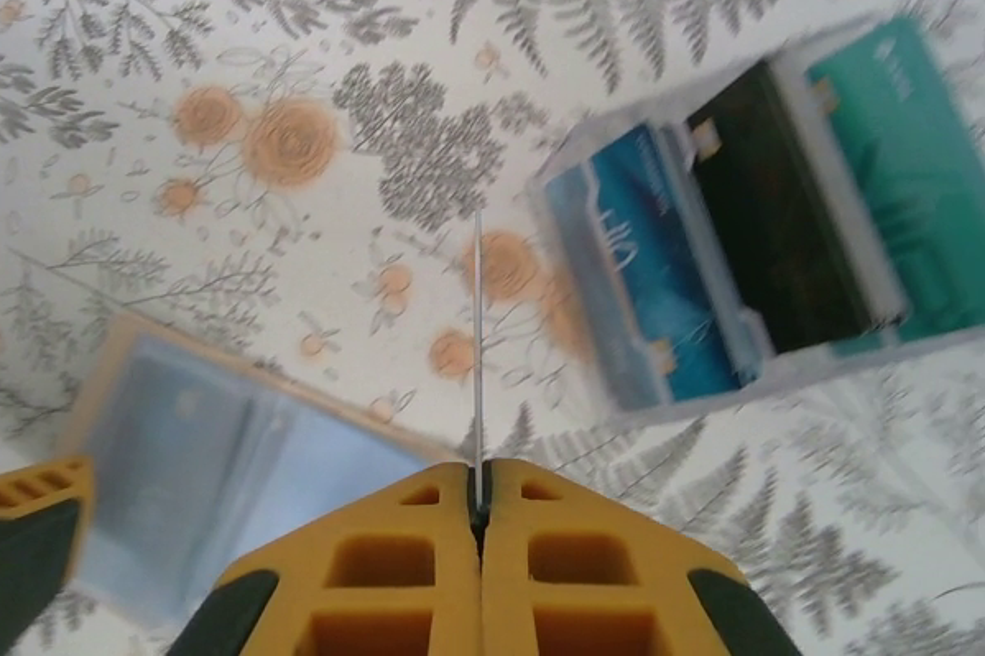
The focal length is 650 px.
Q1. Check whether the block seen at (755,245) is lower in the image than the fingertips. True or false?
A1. False.

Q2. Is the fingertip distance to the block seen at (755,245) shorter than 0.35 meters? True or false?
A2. True.

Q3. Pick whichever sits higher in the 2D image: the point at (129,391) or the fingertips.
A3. The point at (129,391).

